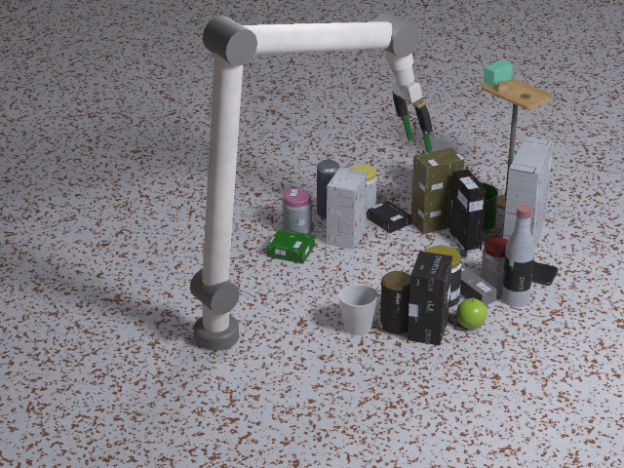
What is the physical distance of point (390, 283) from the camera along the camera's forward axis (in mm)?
2843

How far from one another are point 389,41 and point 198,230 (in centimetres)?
71.1

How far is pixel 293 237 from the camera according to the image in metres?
3.16

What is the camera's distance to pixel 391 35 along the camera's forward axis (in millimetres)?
2808

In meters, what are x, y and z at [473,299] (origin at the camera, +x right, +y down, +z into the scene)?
(0.335, 0.137, 2.890)

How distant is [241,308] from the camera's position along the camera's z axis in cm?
297.8

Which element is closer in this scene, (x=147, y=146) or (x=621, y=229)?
(x=621, y=229)

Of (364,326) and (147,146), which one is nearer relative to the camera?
(364,326)

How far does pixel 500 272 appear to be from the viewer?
3.00 m

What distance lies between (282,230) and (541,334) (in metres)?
0.65

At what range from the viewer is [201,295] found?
2.80m

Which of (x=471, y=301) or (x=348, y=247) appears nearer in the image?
(x=471, y=301)

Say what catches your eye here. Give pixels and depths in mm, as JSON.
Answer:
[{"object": "bottle", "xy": [519, 261], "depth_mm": 2917}, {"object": "cup", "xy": [358, 308], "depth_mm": 2846}]

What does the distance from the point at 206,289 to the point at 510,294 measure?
2.163 ft

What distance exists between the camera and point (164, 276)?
3081 mm

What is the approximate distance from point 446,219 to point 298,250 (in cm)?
36.6

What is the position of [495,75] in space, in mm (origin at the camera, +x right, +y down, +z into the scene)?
(420, -362, 3178)

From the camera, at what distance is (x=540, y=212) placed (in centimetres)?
313.8
